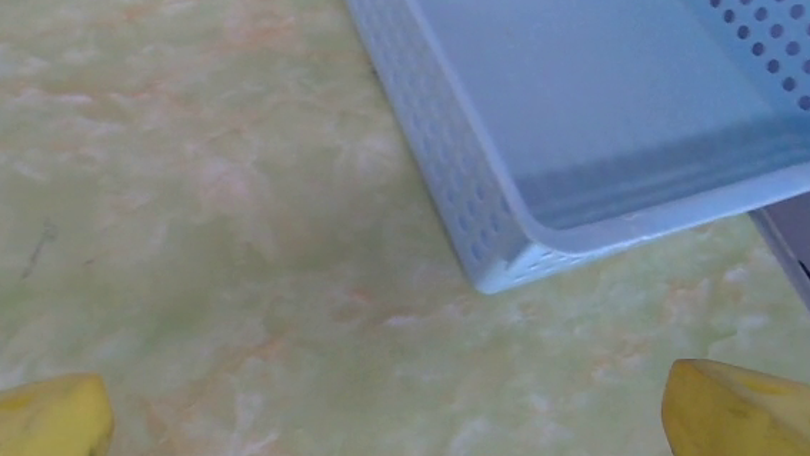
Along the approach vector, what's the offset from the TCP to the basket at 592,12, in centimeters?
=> 31.3 centimeters
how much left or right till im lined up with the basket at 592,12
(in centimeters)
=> right: 14.3 centimeters
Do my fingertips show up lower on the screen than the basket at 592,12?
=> yes
